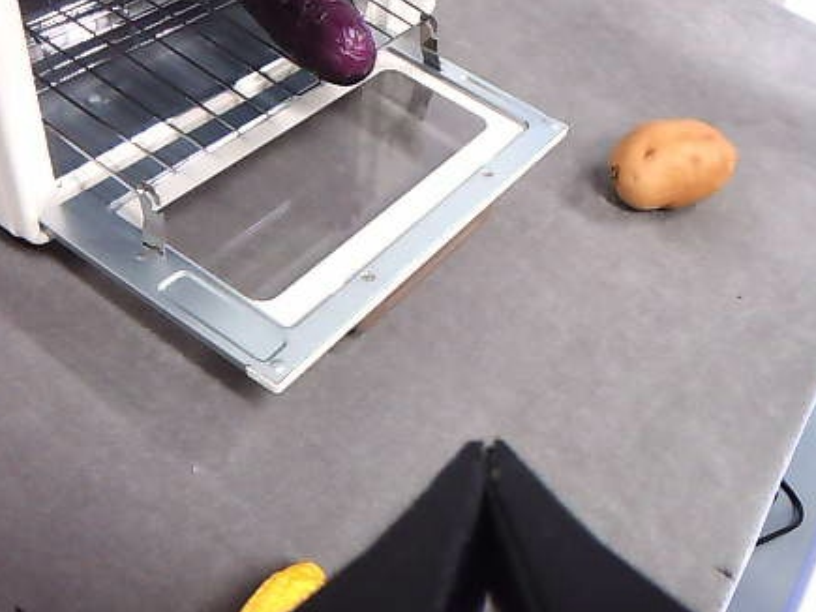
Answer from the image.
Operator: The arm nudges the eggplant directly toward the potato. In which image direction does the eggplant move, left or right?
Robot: right
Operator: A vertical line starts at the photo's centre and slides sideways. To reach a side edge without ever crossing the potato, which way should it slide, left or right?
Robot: left
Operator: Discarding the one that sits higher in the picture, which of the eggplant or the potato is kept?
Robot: the potato
